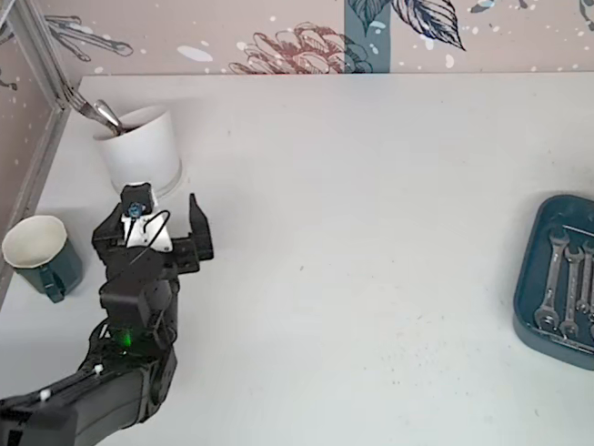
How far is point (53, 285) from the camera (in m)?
0.882
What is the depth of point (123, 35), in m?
1.209
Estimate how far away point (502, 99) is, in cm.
121.3
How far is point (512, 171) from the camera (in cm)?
111.4
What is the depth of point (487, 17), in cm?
120.0
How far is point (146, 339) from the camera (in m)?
0.686
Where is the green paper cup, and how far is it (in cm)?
(37, 246), 93.4 cm
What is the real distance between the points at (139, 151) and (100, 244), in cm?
21.8
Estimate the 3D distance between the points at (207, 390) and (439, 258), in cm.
38.0
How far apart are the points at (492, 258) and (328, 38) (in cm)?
49.9
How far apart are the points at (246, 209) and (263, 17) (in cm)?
36.3
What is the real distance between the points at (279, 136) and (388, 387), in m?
0.469
